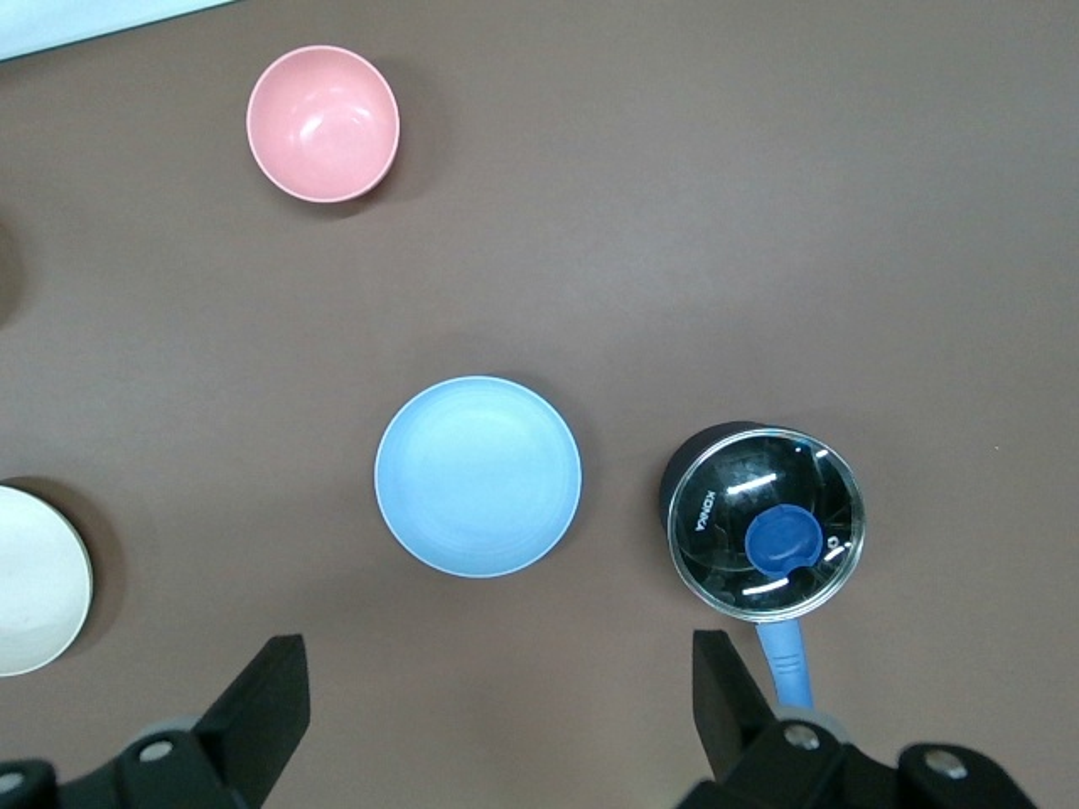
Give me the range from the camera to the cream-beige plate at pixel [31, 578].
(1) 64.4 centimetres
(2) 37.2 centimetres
(1)
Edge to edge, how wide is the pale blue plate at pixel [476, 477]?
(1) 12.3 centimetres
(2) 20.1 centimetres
(2)
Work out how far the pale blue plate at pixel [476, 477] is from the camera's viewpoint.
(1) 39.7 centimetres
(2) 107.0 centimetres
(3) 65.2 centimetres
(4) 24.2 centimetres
(3)
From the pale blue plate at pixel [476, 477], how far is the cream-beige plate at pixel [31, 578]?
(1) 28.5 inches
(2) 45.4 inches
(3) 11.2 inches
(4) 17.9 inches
(4)
